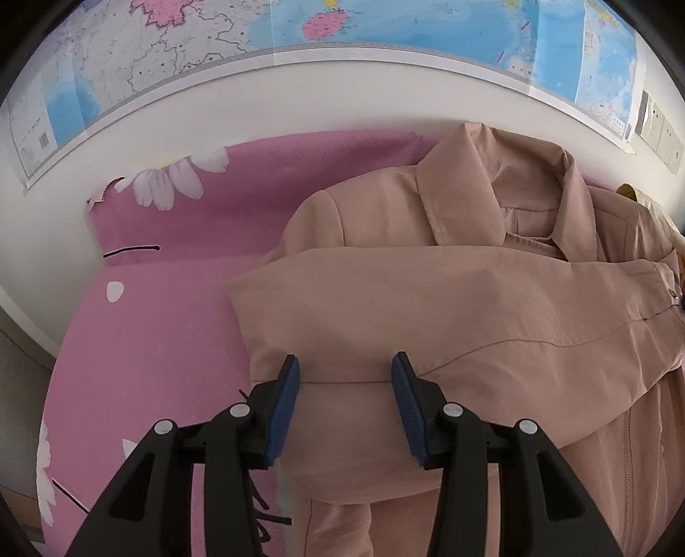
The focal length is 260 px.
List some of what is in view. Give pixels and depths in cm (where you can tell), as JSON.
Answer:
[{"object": "pink flowered bed sheet", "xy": [150, 334], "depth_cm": 15.5}, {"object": "dusty-pink jacket", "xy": [471, 300], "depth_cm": 13.9}, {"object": "map", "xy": [385, 30]}]

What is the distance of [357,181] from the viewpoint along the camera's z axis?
0.17m

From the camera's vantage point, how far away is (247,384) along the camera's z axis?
0.446 feet

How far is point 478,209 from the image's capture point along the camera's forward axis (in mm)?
166

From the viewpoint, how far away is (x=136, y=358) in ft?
0.47

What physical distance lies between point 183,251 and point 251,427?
25.0cm

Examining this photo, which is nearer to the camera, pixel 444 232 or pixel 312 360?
pixel 312 360

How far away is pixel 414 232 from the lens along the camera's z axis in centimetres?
17.6

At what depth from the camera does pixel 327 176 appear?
8.73 inches

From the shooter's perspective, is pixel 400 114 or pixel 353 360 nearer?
pixel 353 360

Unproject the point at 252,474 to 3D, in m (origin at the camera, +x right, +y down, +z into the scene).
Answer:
(-0.046, 0.091, 0.105)

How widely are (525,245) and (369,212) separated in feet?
0.46

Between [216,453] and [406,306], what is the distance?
0.11m

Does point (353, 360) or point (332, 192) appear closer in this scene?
point (353, 360)

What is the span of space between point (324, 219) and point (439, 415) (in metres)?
0.12

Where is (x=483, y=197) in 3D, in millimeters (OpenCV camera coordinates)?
(101, -69, 163)

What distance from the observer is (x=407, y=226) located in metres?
0.17

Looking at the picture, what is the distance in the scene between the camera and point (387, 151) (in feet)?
0.68
